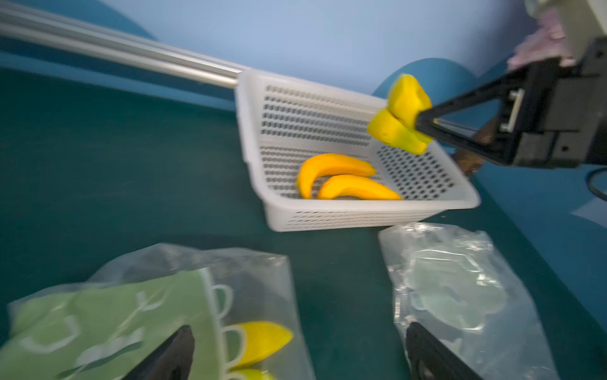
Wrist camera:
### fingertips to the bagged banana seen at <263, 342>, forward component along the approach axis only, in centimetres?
Approx. 5.0 cm.

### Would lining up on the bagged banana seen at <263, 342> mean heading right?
No.

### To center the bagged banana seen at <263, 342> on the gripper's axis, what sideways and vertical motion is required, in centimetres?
3.3 cm to the left; 9.9 cm down.

